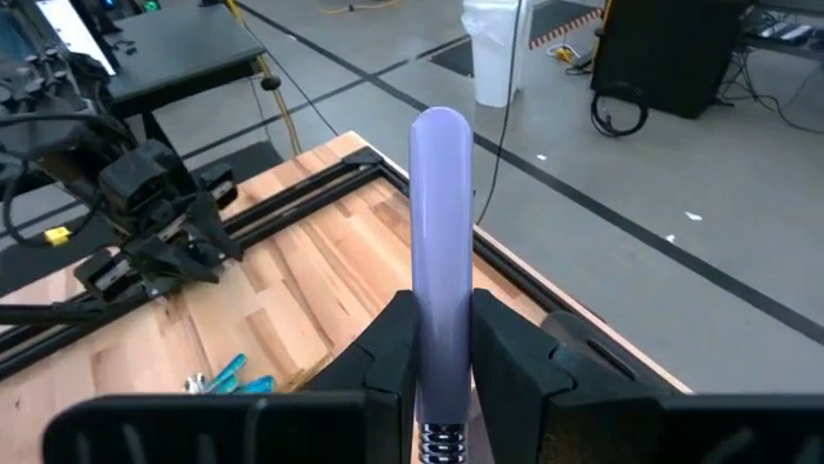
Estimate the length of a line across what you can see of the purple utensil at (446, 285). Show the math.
Physical span ≈ 1.4 cm
Edge pixels: (412, 285), (471, 285)
Apparent span = 471 − 412 = 59 px
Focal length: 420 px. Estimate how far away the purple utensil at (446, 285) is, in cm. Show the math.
Distance from the camera = focal length × physical span / apparent span = 420 × 1.4 / 59 = 10.0 cm
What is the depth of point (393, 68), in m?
3.018
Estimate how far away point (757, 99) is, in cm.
220.1
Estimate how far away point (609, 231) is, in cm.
170.8
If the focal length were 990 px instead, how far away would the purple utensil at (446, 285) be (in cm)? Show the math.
Distance from the camera = focal length × physical span / apparent span = 990 × 1.4 / 59 = 23.5 cm
